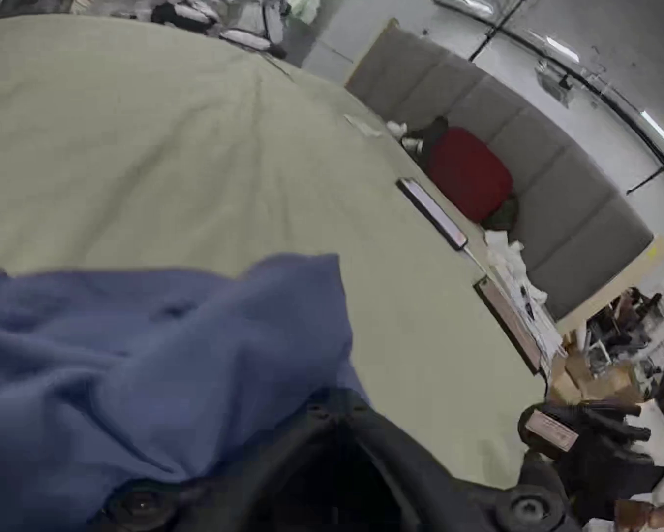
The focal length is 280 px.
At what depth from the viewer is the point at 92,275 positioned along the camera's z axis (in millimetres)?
102

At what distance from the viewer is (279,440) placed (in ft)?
0.236

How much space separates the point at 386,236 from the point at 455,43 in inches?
300.62

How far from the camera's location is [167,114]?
8.78 inches

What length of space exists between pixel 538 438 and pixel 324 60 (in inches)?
131.12

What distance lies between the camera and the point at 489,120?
62.3cm

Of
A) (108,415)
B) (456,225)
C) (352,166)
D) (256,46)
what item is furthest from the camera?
(256,46)

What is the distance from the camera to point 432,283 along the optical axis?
293 mm

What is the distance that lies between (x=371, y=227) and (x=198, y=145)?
0.620 ft

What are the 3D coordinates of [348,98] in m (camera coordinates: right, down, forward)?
(0.054, -0.555, 0.827)

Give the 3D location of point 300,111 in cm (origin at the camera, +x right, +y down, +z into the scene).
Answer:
(-5.6, -27.4, 44.7)

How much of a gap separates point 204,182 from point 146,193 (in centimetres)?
4.8

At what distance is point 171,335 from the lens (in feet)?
0.330

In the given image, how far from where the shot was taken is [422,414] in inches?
6.42

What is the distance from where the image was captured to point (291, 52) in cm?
263.5

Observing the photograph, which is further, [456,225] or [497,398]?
[456,225]

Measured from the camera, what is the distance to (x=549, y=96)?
436.1 centimetres

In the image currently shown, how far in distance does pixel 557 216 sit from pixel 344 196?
581mm

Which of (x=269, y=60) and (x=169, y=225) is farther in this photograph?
(x=269, y=60)

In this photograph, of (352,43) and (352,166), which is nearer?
(352,166)

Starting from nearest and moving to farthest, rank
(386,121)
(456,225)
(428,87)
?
(456,225) < (428,87) < (386,121)

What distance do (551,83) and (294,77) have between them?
731.5cm

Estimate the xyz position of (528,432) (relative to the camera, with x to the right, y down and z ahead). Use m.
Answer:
(0.143, 0.121, 0.147)
